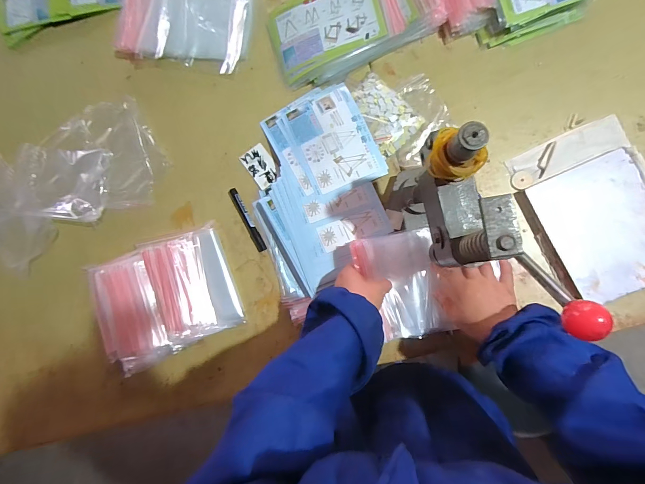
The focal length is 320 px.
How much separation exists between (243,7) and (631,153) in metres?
0.756

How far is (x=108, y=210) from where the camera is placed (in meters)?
0.630

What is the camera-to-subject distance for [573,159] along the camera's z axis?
0.561m

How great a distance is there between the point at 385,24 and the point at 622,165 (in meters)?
0.477

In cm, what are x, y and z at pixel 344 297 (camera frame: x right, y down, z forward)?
(3.0, 7.5, 43.7)

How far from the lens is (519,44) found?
58.9cm

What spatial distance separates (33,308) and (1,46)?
0.576 meters

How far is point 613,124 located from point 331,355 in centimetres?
63.1

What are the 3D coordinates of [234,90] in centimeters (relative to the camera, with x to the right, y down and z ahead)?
(-17.7, -30.3, 64.2)

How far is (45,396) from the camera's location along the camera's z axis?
0.635 metres

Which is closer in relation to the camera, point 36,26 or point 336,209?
point 336,209

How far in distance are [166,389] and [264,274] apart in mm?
291

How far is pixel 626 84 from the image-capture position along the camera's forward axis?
568 millimetres

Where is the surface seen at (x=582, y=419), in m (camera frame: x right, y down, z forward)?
(0.260, 0.177, 0.319)

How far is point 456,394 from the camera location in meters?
0.642

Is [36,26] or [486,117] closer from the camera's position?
[486,117]

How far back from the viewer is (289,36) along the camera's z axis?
63.2 centimetres

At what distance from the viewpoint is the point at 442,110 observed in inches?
23.71

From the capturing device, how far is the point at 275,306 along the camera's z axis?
609 millimetres

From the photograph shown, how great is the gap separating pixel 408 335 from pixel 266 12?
0.674 metres
